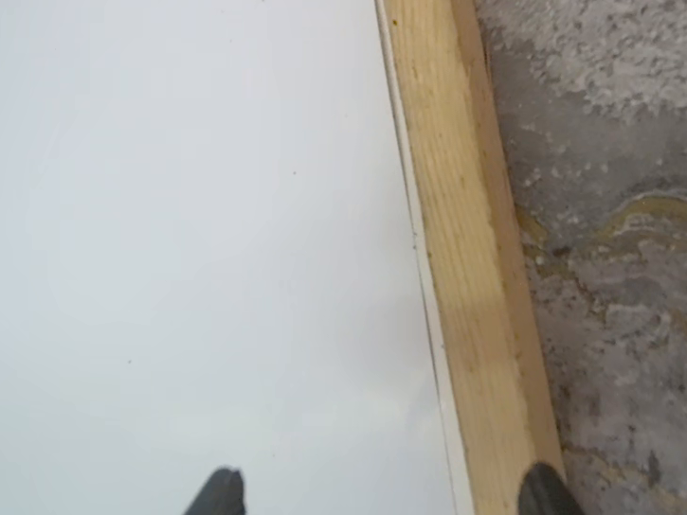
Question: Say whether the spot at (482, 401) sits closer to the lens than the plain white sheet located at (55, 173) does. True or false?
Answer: true

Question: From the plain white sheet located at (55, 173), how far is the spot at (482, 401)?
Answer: 129 millimetres

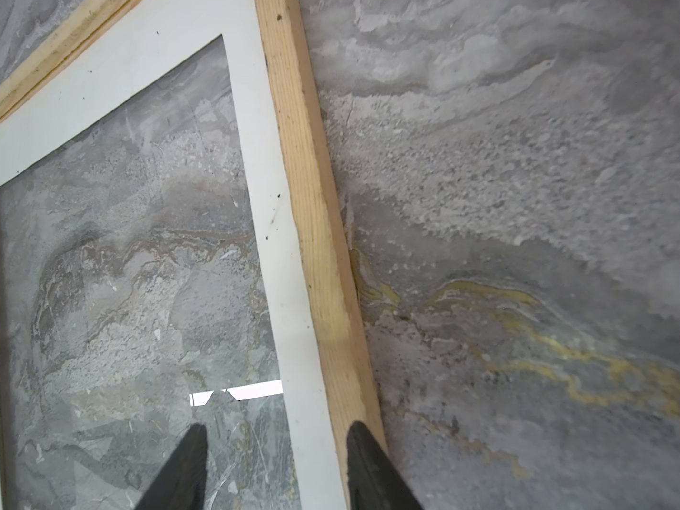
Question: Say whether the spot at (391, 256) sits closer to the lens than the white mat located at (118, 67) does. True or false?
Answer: true

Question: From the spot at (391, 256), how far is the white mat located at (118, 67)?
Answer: 210 millimetres

